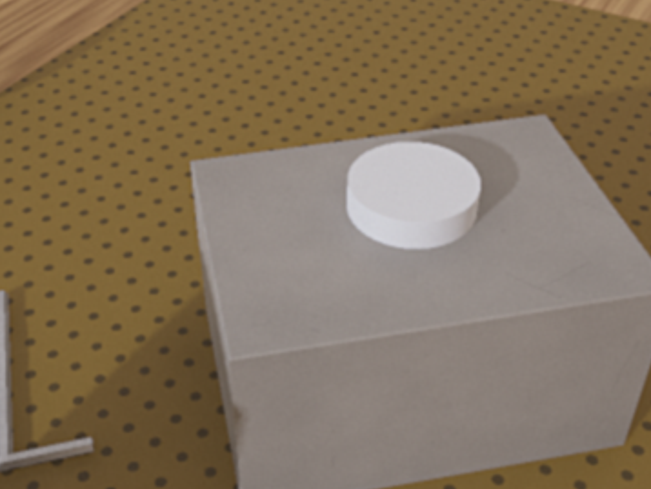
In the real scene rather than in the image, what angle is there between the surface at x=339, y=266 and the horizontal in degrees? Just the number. 0
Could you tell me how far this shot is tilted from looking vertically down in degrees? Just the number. 49
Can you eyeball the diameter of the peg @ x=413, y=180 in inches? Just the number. 1.4
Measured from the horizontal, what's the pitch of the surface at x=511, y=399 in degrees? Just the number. 90
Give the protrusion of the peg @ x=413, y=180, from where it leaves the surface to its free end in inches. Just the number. 0.3
